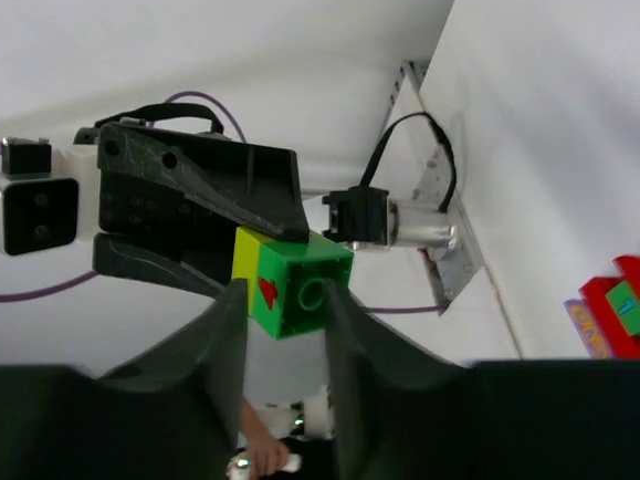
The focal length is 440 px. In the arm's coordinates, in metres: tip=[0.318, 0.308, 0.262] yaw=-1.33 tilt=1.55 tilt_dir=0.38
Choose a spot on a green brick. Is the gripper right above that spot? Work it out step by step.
Green brick: pixel (292, 269)
Going straight down, the gripper lands at: (286, 285)
Error right in the image ~ -0.001 m
Error up in the image ~ 0.008 m
Image right, in the arm's axes = (cos(yaw), sin(yaw)) = (cos(-1.33), sin(-1.33)) = (0.238, -0.971)
Image up, in the arm's axes = (-sin(yaw), cos(yaw)) = (0.971, 0.238)
Move = error right * image right + error up * image up = -0.001 * (0.238, -0.971) + 0.008 * (0.971, 0.238) = (0.008, 0.003) m
Target = tip + move = (0.318, 0.308) + (0.008, 0.003) = (0.326, 0.311) m
Length of the move = sqrt(0.008**2 + 0.003**2) = 0.009 m
Lined up (within 0.02 m)? 0.009 < 0.02, so yes
